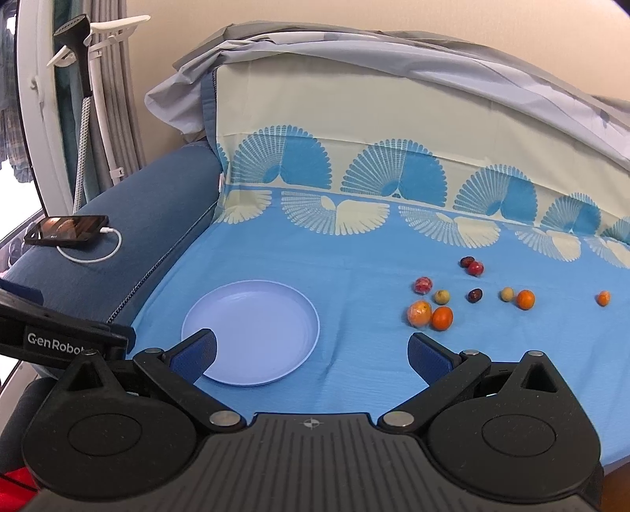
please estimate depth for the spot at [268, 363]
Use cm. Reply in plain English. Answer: The depth of the spot at [268, 363] is 37.9 cm.
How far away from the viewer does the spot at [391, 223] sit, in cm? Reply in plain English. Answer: In this image, the depth of the spot at [391, 223] is roughly 68.8 cm.
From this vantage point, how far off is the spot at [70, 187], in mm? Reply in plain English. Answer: Relative to the camera, the spot at [70, 187] sits at a depth of 771 mm.
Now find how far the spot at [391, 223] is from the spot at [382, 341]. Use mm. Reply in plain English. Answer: Straight-line distance, the spot at [382, 341] to the spot at [391, 223]: 356 mm.
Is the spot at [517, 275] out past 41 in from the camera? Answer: Nope.
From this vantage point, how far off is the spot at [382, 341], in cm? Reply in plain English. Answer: The camera sees the spot at [382, 341] at a depth of 41.5 cm.
